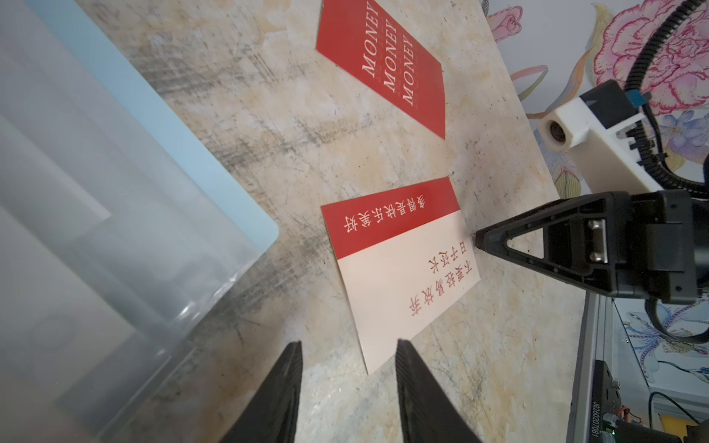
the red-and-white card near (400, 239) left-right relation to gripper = right
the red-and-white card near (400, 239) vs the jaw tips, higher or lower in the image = higher
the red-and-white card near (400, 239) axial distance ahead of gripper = 9 cm
